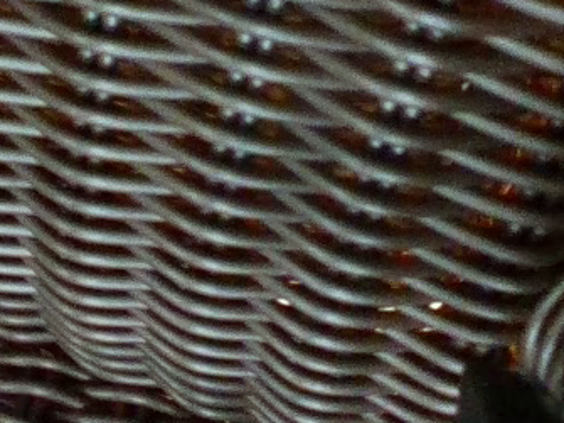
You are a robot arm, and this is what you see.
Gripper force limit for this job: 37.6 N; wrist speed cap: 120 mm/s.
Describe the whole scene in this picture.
A close-up of a woven surface, like wicker, fills nearly all of the frame, with shiny greyish strands running across it in wavy rows. Dark gaps between the strands show hints of reddish brown and orange. A dark, blurry shape sits in the lower right corner, next to some curved pale strands.
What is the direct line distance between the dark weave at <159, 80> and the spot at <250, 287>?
~0.045 m
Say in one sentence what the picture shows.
It shows a close, slightly blurry view of a glossy, wicker-like weave with dark gaps between its strands.
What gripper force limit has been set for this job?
37.6 N
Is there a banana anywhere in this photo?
No, there isn't.
